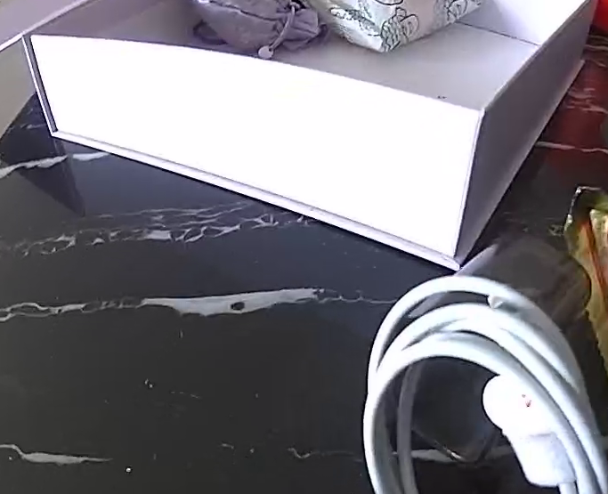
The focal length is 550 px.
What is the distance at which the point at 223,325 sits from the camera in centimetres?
17.1

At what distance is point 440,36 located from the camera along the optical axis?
1.060ft

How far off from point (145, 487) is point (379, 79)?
0.221 m

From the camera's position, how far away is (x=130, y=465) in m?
0.139

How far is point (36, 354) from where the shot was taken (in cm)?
17.0

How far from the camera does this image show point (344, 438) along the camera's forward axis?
140mm

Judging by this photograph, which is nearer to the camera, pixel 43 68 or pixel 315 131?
pixel 315 131

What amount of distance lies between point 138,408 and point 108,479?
0.075 ft

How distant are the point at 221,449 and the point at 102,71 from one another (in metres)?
0.168

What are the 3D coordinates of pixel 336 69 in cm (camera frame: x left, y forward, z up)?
(-1.3, 28.6, 9.6)

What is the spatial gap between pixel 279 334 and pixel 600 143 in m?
0.186

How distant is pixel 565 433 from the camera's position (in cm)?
8.2

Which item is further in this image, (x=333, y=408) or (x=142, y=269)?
(x=142, y=269)

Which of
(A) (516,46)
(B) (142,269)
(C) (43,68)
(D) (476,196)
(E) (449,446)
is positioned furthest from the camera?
(A) (516,46)

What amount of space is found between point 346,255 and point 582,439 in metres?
0.116

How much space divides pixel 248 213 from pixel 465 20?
228 mm

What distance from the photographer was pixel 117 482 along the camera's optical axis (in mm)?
135

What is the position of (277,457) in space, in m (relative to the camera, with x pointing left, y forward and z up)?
(0.008, 0.137, -0.054)

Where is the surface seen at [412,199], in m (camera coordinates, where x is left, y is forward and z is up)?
(-0.034, 0.173, 0.015)

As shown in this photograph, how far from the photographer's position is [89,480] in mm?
136

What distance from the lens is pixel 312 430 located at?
5.59 inches

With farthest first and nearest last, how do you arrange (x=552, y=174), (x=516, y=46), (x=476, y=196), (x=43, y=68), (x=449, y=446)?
(x=516, y=46)
(x=43, y=68)
(x=552, y=174)
(x=476, y=196)
(x=449, y=446)

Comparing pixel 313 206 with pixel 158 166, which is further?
pixel 158 166
